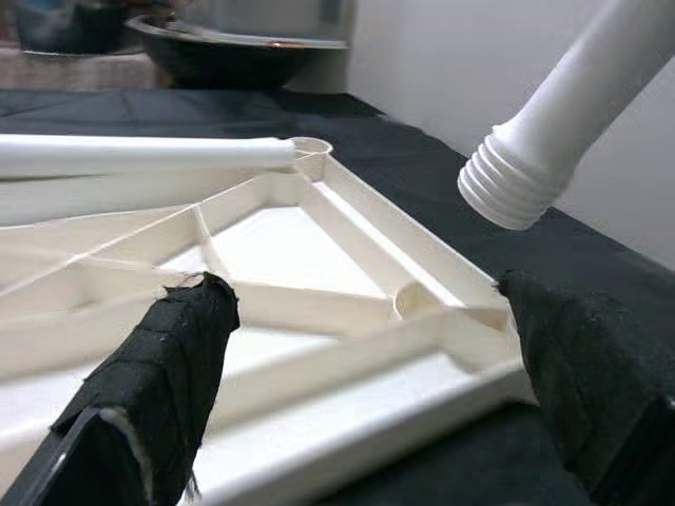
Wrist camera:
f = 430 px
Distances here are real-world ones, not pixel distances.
Q1. dist the spot at 575,346 to the spot at 632,443? Reply in plain English.
A1. It comes to 0.017m.

Q2. How far away does the spot at 142,491 sit from the point where this was shot? Reply in plain English.
A2. Depth: 0.063m.

Q3. From this vantage point, how far off is the spot at 349,77? Reply in plain English.
A3. Close to 0.939m.

